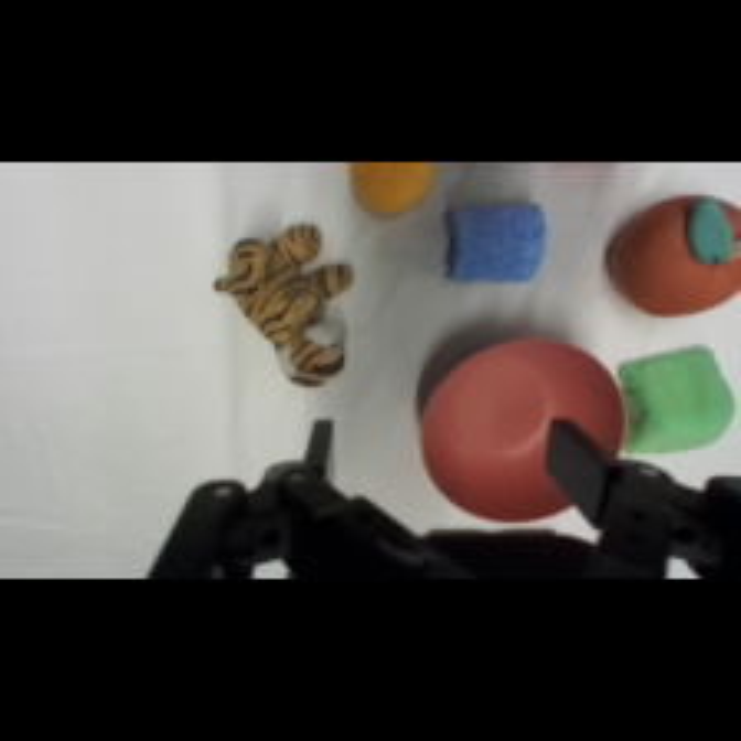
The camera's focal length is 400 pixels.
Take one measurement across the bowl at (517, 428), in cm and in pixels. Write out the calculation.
Physical size ≈ 17.7 cm
Edges: (455, 500), (584, 354)
Size in pixels = √((584 − 455)² + (500 − 354)²) = 195 px
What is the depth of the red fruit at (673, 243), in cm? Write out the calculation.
Physical size ≈ 8.8 cm
Edges: (673, 200), (673, 315)
Size in pixels = 315 − 200 = 115 px
Distance from the camera = focal length × physical size / size in pixels = 400 × 8.8 / 115 = 30.6 cm
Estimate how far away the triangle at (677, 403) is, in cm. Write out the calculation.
Physical size ≈ 8.9 cm
Edges: (672, 353), (682, 448)
Size in pixels = √((682 − 672)² + (448 − 353)²) = 96 px
Distance from the camera = focal length × physical size / size in pixels = 400 × 8.9 / 96 = 37.1 cm
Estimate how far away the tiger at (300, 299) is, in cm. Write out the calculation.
Physical size ≈ 11.2 cm
Edges: (252, 240), (342, 350)
Size in pixels = √((342 − 252)² + (350 − 240)²) = 142 px
Distance from the camera = focal length × physical size / size in pixels = 400 × 11.2 / 142 = 31.5 cm
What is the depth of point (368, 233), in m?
0.36
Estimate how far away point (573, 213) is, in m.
0.35
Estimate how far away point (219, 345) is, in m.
0.39
